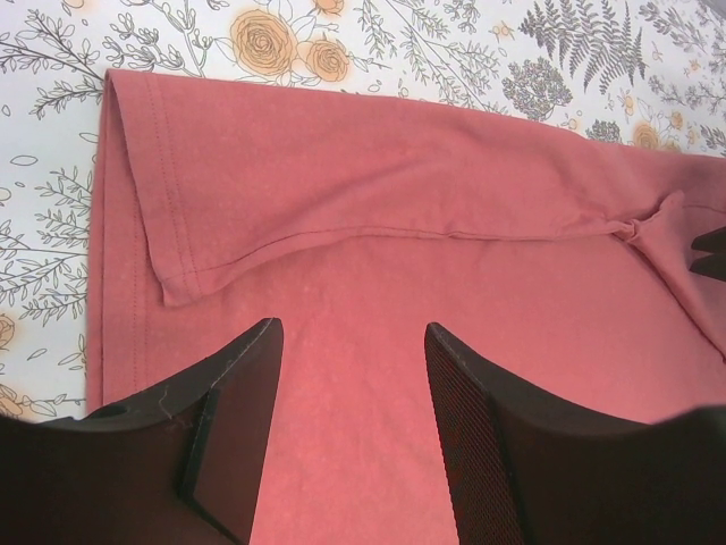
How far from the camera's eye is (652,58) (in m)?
0.420

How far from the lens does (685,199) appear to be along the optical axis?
42.8cm

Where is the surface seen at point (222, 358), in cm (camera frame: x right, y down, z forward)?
(-3.1, 2.0, 10.7)

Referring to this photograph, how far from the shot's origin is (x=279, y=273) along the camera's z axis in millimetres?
260

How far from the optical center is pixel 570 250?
36.0 cm

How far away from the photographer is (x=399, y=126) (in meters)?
0.296

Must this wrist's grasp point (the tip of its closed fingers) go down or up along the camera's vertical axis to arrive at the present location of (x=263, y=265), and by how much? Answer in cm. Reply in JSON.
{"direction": "up", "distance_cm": 2.5}

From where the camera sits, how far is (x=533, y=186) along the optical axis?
1.116 ft

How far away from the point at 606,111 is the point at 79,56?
39.9 cm

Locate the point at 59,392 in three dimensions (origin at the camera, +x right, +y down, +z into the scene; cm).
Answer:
(-14.3, 5.6, 21.4)

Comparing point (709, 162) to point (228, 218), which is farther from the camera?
point (709, 162)

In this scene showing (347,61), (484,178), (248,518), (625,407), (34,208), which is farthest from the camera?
(625,407)

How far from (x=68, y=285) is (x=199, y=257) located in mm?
63

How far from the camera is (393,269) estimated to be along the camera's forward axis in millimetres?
291

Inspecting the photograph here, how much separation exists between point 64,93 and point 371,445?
0.258 m

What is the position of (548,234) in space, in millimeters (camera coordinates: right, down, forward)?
(152, -33, 347)

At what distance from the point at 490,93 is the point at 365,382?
23.2 centimetres

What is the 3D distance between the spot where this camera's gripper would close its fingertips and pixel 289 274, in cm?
12.0

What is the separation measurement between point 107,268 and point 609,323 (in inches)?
14.88

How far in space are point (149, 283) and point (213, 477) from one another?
174 mm

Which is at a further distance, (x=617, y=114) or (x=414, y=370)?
(x=617, y=114)

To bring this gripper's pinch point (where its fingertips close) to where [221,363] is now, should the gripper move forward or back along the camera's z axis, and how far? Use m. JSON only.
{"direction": "back", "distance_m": 0.047}

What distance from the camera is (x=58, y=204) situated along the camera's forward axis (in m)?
0.216

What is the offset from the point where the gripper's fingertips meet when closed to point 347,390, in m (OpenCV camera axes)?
(-0.003, 0.052, 0.125)

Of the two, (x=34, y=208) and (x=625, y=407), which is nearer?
(x=34, y=208)

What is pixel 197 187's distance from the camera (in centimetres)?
24.3

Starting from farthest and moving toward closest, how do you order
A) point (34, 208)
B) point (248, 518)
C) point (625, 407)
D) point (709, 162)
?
point (709, 162) > point (625, 407) > point (34, 208) > point (248, 518)
